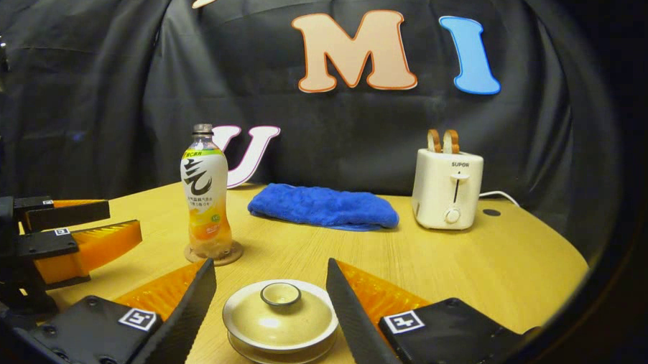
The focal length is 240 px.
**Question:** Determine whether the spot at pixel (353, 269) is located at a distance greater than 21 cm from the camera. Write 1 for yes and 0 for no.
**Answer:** 0

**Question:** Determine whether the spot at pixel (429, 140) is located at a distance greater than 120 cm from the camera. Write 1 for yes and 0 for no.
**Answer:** 0

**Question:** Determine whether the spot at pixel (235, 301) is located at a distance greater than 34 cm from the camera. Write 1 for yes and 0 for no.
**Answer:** 0

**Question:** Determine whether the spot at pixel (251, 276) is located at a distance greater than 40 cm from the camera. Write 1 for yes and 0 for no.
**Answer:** 0

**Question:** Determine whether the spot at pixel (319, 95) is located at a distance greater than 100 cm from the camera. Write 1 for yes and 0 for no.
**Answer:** 0

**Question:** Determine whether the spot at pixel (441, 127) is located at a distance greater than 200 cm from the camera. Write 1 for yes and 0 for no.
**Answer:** 0

